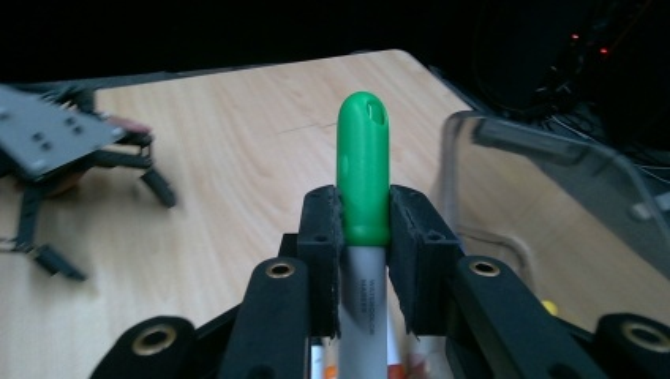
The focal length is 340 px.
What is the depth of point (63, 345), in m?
0.252
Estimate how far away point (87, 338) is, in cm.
25.7
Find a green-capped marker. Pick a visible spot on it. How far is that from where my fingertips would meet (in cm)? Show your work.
Where the fingertips would meet: at (361, 209), depth ≈ 11.2 cm
Green-capped marker: at (364, 182), depth ≈ 10.9 cm
Forward = object depth - fingertip depth = 10.9 - 11.2 = -0.3 cm
Right of the fingertips ≈ 0.1 cm
Down from the fingertips ≈ -0.9 cm
Distance = √(forward² + right² + down²) = √((-0.3)² + 0.1² + (-0.9)²) = 1.0 cm
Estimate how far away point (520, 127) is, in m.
0.299
